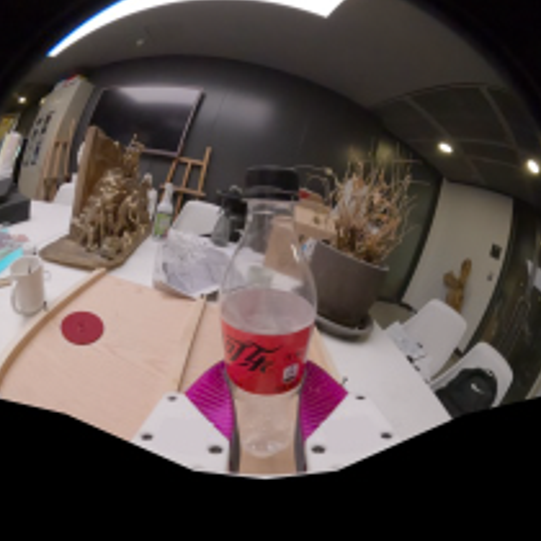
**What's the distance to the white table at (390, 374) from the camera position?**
43.0 cm

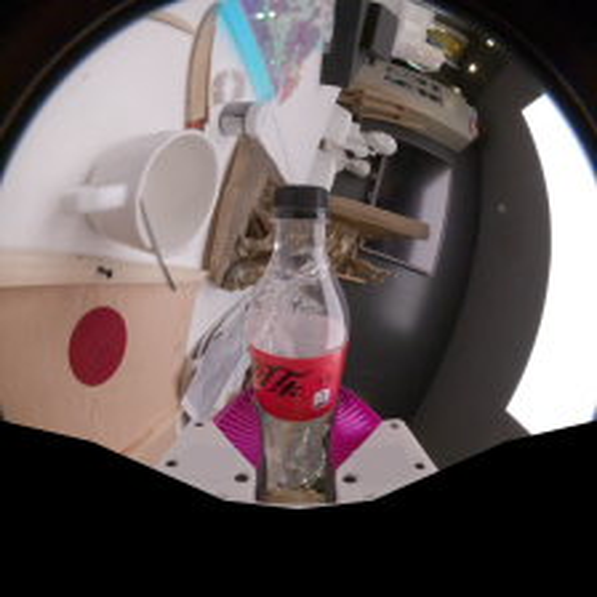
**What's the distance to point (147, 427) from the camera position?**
27.2 cm

